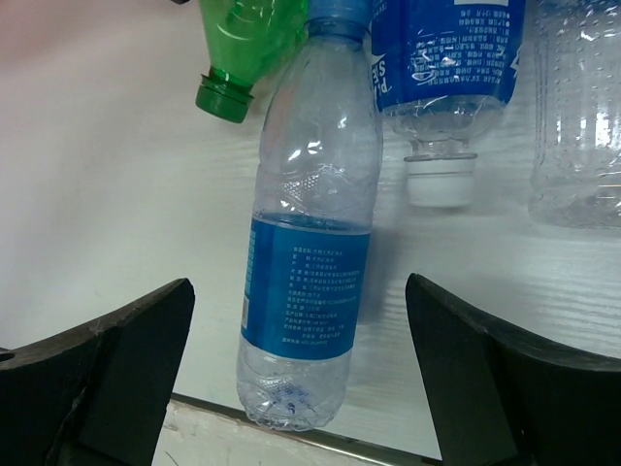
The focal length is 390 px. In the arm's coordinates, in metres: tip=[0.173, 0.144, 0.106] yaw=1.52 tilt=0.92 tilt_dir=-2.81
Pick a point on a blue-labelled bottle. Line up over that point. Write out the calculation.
Blue-labelled bottle: at (310, 252)
Going straight down, the gripper lands at: (336, 272)
Error right in the picture: about -0.009 m
Error up in the picture: about 0.010 m
Picture right, in the arm's axes = (cos(yaw), sin(yaw)) = (cos(1.52), sin(1.52)) = (0.051, 0.999)
Picture up, in the arm's axes = (-sin(yaw), cos(yaw)) = (-0.999, 0.051)
Move = error right * picture right + error up * picture up = -0.009 * (0.051, 0.999) + 0.010 * (-0.999, 0.051) = (-0.010, -0.008) m
New position = tip + move = (0.173, 0.144) + (-0.010, -0.008) = (0.163, 0.136) m
Length of the move = sqrt((-0.010)^2 + (-0.008)^2) = 0.013 m
Already lined up (within 0.02 m)? 0.013 < 0.02, so yes
